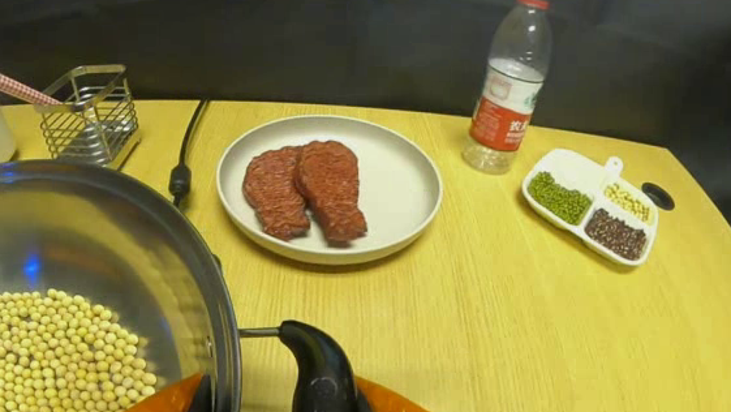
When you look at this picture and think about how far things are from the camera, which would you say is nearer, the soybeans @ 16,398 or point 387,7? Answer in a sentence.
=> Of the soybeans @ 16,398 and point 387,7, the camera is closer to the soybeans @ 16,398.
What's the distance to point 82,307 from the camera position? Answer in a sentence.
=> The camera sees point 82,307 at a depth of 18.8 cm.
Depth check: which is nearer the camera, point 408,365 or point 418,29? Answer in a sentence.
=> Of point 408,365 and point 418,29, the shallower in depth is point 408,365.
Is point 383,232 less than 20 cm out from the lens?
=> No.
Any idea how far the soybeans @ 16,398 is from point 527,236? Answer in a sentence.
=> The actual distance between the soybeans @ 16,398 and point 527,236 is close to 41.6 cm.
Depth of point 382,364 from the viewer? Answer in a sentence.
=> Looking through the camera, point 382,364 is about 26.2 cm away.
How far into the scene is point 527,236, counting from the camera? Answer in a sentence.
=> Relative to the camera, point 527,236 sits at a depth of 37.9 cm.
